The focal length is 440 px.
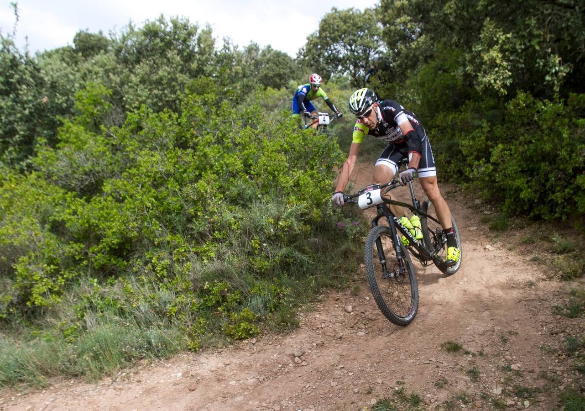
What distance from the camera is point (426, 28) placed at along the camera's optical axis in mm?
10398

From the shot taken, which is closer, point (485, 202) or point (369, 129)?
point (369, 129)

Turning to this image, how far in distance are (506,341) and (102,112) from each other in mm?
8802

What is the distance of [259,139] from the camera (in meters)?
7.07

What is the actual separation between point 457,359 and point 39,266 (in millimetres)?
5506

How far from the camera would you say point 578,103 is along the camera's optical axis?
623cm

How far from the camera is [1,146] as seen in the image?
493 inches

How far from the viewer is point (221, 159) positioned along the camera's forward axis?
256 inches

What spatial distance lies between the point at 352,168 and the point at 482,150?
12.3 feet

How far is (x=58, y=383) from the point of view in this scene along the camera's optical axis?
4.46m

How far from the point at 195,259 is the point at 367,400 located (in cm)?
286

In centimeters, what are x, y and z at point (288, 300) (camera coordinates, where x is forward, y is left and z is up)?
(522, 5, -112)

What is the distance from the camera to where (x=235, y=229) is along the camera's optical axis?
18.6 ft

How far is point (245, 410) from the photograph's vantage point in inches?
144

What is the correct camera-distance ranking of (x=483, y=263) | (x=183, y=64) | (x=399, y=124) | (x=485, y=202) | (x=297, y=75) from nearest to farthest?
(x=399, y=124)
(x=483, y=263)
(x=485, y=202)
(x=183, y=64)
(x=297, y=75)

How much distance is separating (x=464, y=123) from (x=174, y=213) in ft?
18.4

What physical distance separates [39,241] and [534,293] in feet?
21.4

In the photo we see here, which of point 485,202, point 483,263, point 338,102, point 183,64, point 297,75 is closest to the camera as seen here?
point 483,263

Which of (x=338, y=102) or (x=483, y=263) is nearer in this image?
(x=483, y=263)

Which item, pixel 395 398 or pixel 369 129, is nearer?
pixel 395 398

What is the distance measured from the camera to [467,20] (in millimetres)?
8094

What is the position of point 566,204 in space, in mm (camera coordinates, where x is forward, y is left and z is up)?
(5727, -3559, 9)

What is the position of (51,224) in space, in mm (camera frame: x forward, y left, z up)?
(7109, 3882, -312)
